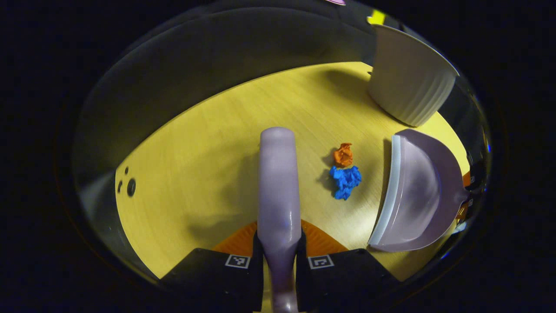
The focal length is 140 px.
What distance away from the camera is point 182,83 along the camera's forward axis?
7.39 inches

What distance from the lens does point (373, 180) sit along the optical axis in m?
0.171

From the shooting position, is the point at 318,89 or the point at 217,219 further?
the point at 318,89

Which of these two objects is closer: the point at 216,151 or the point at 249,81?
the point at 216,151

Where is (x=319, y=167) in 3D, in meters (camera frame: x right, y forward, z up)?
(0.058, 0.186, -0.014)

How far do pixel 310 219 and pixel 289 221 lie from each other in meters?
0.068

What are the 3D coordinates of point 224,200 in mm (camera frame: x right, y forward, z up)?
(-74, 175, -65)

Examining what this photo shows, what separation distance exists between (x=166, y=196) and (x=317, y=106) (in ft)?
1.104

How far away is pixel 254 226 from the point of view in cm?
12.3

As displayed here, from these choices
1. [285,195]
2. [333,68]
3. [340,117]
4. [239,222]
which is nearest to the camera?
[285,195]

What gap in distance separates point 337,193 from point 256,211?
0.353 ft

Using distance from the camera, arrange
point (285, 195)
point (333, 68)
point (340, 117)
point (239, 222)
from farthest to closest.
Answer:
point (333, 68) > point (340, 117) > point (239, 222) > point (285, 195)

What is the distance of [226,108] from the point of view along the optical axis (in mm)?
256

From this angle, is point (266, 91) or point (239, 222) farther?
point (266, 91)

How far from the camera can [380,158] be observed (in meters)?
0.185

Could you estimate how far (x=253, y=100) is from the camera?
0.260 m

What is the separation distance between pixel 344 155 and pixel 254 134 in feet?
0.469

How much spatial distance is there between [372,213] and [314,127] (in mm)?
179

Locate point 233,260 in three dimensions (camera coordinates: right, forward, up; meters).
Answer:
(-0.028, 0.061, -0.071)

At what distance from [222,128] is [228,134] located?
0.99 inches

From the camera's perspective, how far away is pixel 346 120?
223 millimetres

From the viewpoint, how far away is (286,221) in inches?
4.10

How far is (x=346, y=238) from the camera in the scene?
0.459ft
